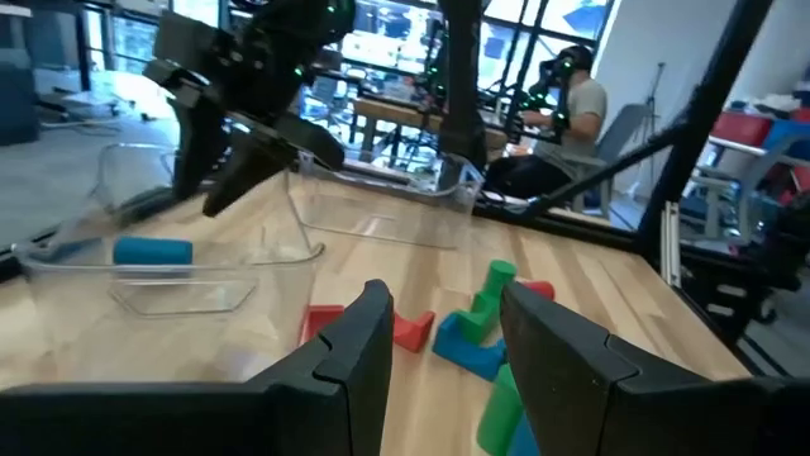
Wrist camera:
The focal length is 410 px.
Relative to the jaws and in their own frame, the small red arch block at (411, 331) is one centimetre left, thirteen centimetres down and nineteen centimetres forward.
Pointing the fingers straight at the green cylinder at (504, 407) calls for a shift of five centimetres right and thirteen centimetres down.
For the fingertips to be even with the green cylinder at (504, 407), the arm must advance ten centimetres.
